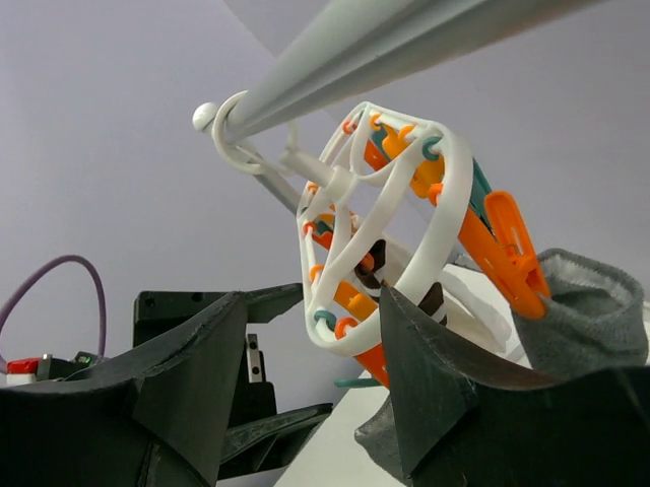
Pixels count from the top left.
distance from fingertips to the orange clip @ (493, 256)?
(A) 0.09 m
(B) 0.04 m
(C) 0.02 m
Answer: A
